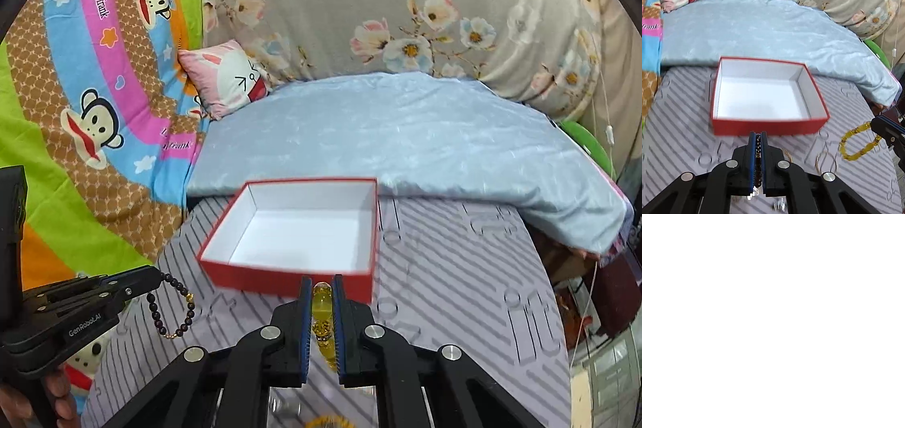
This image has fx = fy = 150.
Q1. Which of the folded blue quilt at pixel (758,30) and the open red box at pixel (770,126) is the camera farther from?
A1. the folded blue quilt

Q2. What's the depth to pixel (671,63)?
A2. approx. 328 millimetres

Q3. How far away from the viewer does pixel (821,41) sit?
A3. approx. 618 millimetres

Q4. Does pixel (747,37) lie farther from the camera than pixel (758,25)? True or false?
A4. false

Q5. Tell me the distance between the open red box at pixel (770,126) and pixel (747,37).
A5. approx. 352 millimetres

